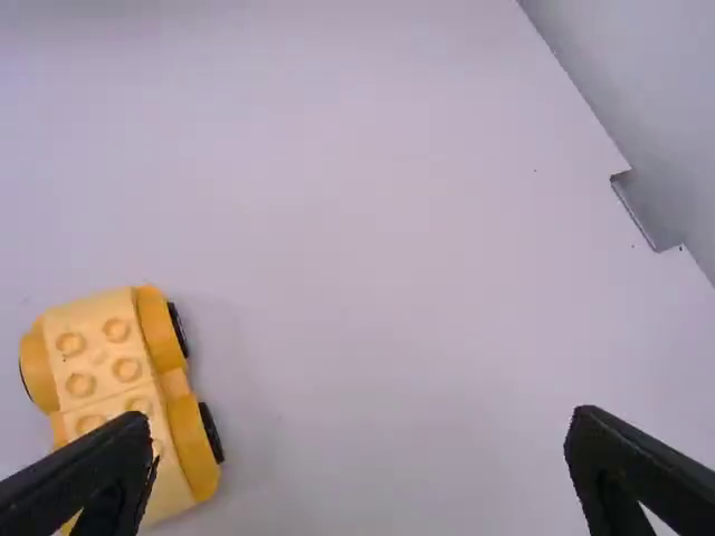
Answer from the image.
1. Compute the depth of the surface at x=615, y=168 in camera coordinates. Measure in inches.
The surface at x=615, y=168 sits about 13.0 in away.
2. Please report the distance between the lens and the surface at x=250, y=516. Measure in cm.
About 18.9 cm.
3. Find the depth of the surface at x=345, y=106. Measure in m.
It's 0.290 m away.
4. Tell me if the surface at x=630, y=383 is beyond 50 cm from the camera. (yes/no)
no
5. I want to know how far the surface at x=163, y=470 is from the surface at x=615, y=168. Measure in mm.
350 mm
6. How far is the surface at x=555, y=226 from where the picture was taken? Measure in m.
It's roughly 0.292 m from the lens.
